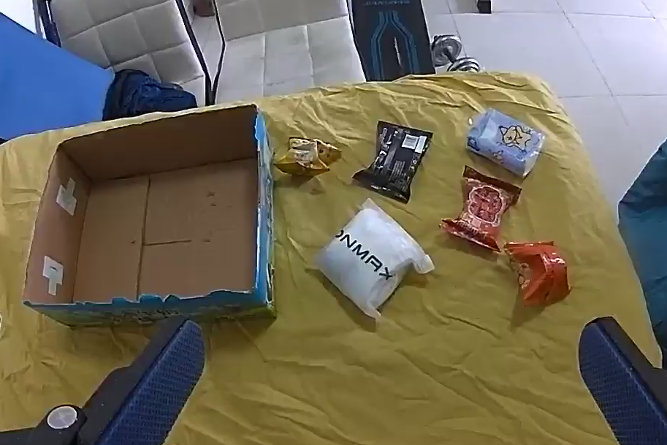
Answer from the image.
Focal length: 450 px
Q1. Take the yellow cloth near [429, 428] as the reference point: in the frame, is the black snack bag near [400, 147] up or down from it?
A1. up

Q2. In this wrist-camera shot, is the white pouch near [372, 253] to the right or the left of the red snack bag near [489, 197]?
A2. left

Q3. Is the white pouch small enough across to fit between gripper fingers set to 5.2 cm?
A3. no

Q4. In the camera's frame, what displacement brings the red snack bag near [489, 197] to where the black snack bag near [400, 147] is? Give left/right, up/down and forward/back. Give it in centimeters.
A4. left: 11.8 cm, then up: 7.2 cm, then forward: 6.5 cm

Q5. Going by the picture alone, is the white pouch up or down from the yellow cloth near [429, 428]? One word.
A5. up

